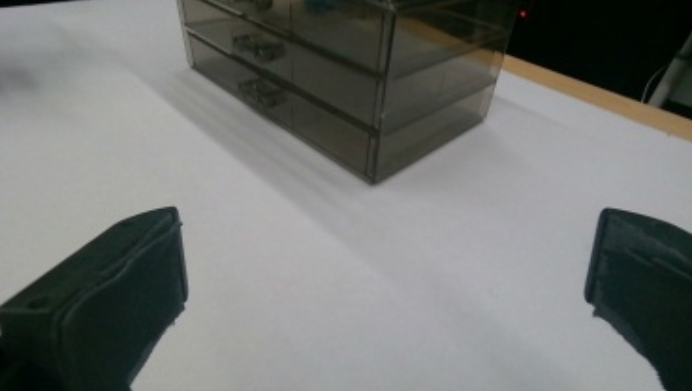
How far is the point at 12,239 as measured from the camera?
0.673 ft

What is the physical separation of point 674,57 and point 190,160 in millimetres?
1625

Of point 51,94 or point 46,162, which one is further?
point 51,94

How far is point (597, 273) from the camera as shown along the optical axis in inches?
3.35

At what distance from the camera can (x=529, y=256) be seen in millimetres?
214

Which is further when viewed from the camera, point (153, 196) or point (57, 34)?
point (57, 34)

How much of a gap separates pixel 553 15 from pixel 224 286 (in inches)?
76.68

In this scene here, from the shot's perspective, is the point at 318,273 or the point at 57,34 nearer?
the point at 318,273

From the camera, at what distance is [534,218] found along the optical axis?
23.9 cm

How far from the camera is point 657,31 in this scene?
1388mm

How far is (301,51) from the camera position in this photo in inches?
9.96

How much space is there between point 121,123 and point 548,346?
0.305m

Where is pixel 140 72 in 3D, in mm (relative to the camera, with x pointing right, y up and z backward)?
(-186, 111, -367)

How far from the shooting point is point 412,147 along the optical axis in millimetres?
265

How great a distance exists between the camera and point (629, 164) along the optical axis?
291mm

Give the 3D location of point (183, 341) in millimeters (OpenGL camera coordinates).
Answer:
(-67, -60, -168)

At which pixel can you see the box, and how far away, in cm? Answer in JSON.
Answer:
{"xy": [346, 72], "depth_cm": 23.1}

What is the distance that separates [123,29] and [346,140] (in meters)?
0.346
